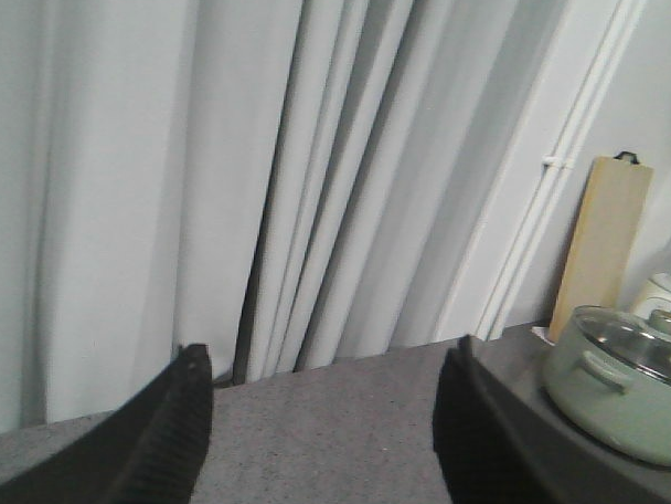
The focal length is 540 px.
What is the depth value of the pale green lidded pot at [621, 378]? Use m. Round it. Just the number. 0.77
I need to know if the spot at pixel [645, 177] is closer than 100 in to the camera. Yes.
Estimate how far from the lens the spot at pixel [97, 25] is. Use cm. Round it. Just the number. 42
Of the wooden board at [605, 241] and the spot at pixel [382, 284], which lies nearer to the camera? spot at pixel [382, 284]
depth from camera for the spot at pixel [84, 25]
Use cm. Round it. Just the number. 42
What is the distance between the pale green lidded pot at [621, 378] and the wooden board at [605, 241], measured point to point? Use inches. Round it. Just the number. 19
